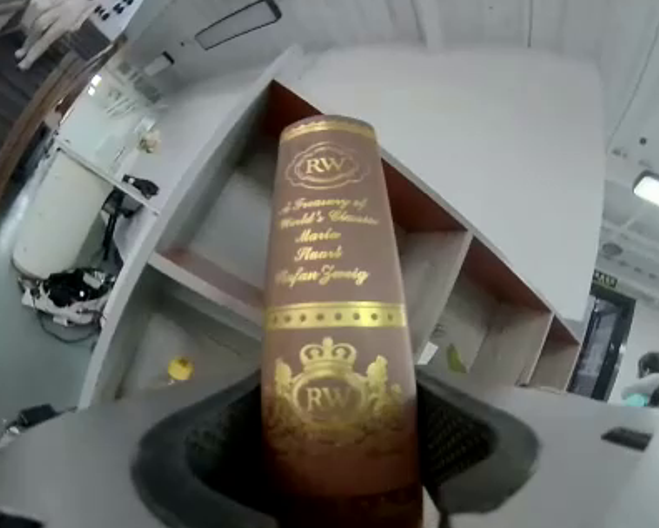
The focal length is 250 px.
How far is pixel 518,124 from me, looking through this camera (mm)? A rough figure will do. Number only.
833
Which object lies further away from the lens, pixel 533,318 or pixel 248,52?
pixel 248,52
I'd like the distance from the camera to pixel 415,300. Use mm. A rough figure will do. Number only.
337
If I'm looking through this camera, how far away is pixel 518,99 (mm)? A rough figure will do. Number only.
864
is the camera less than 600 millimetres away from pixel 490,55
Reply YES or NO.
NO
